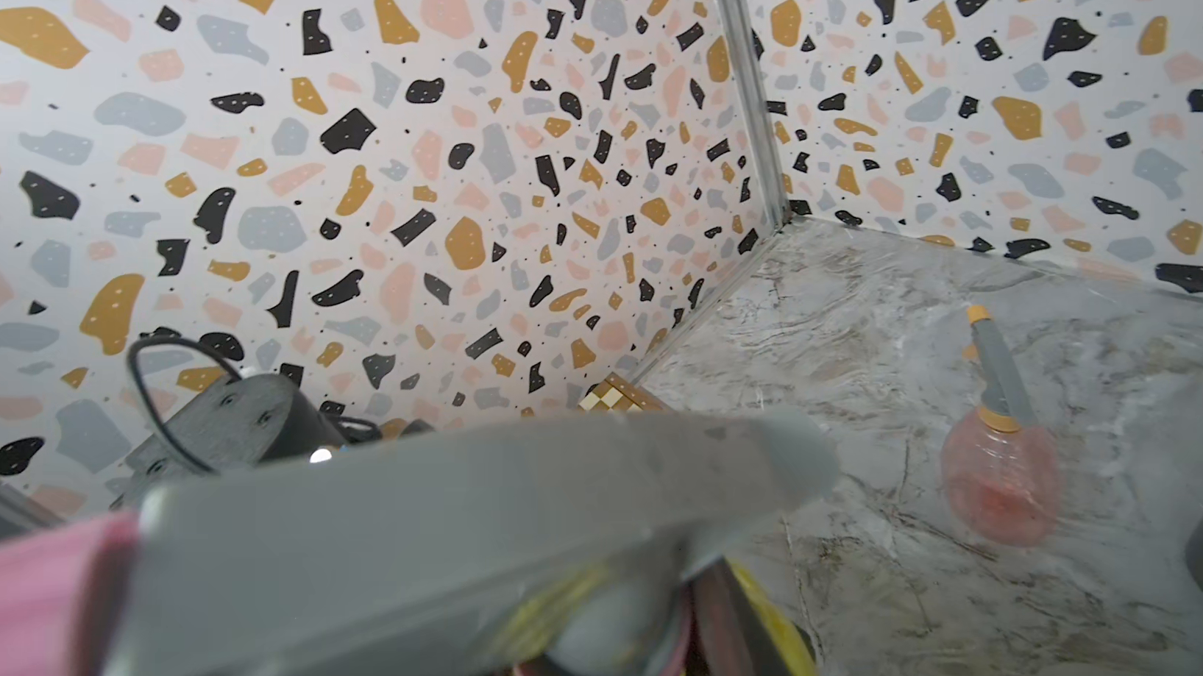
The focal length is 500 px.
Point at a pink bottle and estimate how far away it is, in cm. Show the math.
Pixel: (998, 491)
Edges: (969, 307), (1014, 546)
Span in the image = √((1014 − 969)² + (546 − 307)²) = 243 px
Real span ≈ 21.2 cm
Depth = focal length × real span ÷ span in the image = 500 × 21.2 ÷ 243 = 43.6 cm
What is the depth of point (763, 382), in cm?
67.3
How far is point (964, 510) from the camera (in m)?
0.46
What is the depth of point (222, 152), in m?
0.50
